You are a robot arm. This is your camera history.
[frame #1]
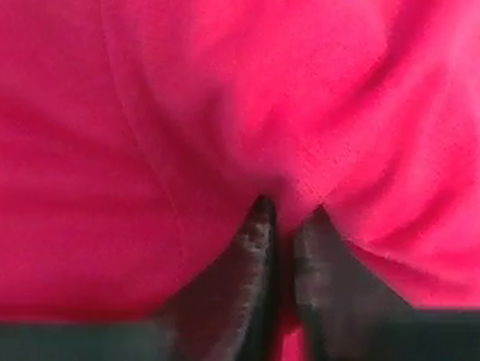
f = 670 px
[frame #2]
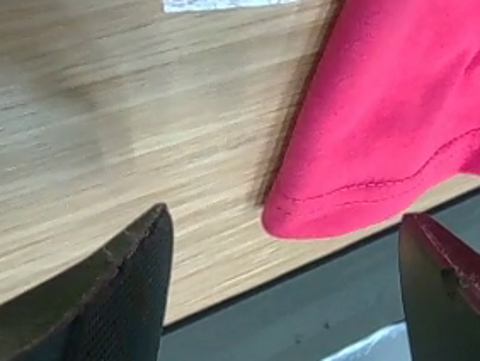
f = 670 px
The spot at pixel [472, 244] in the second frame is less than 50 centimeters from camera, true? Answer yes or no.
Yes.
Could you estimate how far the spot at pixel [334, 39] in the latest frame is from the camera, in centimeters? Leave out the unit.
15.6
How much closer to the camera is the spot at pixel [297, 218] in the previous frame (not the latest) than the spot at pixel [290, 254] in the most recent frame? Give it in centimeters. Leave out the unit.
11.5
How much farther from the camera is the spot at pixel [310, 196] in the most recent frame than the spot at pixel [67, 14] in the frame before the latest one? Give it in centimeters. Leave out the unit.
5.8
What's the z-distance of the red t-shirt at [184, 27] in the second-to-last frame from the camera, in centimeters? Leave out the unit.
13.0
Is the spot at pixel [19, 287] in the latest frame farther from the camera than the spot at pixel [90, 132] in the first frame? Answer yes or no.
Yes.
